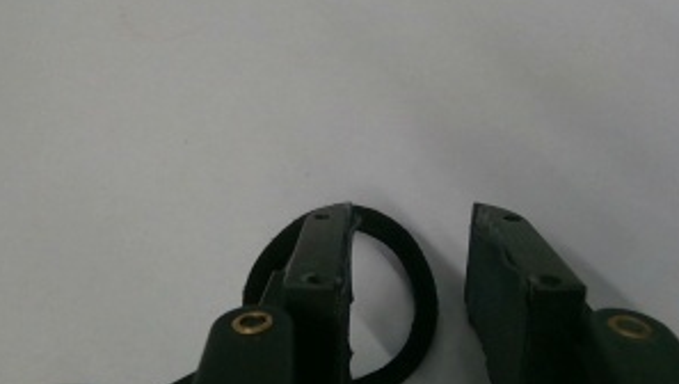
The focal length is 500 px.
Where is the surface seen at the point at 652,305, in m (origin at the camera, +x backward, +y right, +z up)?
(-0.102, 0.067, -0.024)

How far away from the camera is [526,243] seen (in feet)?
0.255

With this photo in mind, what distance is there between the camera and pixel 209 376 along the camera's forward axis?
2.33 inches

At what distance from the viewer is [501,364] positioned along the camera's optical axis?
3.03 inches

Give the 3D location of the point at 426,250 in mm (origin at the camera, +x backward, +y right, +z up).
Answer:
(-118, 21, -14)

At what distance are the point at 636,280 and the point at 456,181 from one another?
45 millimetres

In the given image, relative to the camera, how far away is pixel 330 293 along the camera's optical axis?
71 mm

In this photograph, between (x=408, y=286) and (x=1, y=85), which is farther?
(x=1, y=85)

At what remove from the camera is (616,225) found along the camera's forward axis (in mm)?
109

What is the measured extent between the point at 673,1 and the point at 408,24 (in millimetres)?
68

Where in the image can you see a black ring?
(421, 309)

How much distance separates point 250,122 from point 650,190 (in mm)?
103

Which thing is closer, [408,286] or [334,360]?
[334,360]

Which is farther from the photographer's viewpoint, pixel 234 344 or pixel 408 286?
pixel 408 286

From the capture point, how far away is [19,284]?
14.2 centimetres

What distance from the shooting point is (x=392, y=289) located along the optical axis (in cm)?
11.7

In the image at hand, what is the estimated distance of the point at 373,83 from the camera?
13.7 centimetres

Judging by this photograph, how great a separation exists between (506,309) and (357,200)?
58mm
